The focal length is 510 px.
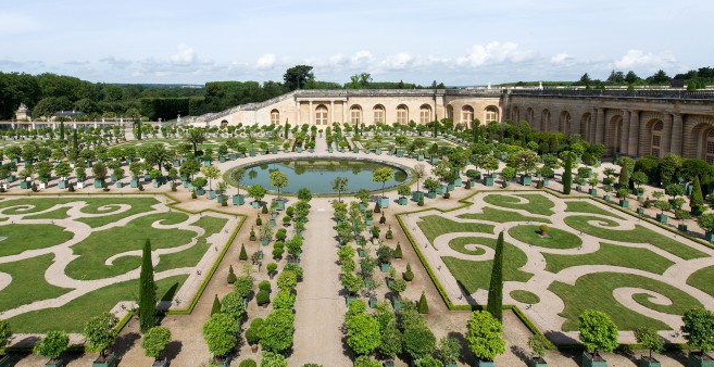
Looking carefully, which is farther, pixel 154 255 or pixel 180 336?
pixel 154 255

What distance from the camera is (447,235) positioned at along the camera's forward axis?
121 ft

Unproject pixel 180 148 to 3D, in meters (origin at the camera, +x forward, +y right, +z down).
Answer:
(69.81, -24.82, -4.96)

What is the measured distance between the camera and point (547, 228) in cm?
3755

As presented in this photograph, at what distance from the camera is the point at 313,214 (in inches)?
1607

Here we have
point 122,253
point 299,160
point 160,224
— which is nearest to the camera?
point 122,253

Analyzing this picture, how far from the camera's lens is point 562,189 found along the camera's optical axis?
167 ft

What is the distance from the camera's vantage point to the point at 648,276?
30.5 m

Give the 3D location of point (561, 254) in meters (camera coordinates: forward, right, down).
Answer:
(33.59, 12.78, 4.44)

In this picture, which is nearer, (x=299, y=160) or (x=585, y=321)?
(x=585, y=321)

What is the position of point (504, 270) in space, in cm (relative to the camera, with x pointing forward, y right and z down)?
(3061, 846, 502)

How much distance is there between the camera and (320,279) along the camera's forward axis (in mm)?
28531

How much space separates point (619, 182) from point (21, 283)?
160 ft

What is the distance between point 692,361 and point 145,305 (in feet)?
72.6

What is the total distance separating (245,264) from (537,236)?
20.5 meters

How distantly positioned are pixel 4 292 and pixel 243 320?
13.4 metres

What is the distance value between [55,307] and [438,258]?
839 inches

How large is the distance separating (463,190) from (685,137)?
2574cm

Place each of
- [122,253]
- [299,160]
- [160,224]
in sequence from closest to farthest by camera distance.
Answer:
[122,253]
[160,224]
[299,160]

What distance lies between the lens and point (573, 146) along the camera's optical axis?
6271 centimetres

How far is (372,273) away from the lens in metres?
28.4

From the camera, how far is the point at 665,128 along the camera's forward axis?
197 feet

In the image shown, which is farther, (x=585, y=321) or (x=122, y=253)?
(x=122, y=253)
